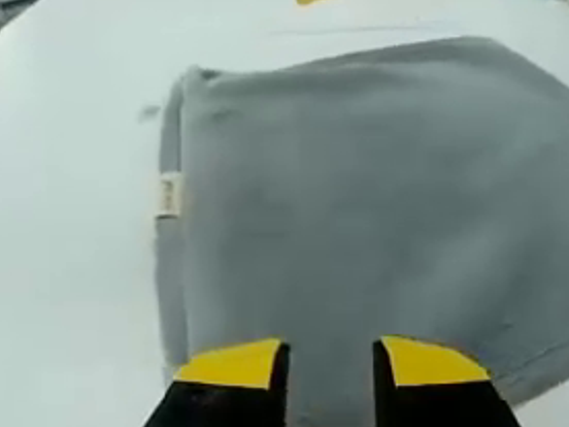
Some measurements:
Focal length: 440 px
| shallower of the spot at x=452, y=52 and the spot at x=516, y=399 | spot at x=516, y=399 |
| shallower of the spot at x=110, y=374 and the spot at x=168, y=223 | spot at x=110, y=374 |
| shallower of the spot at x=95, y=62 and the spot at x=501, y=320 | spot at x=501, y=320 |
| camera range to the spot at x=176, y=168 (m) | 0.29 |
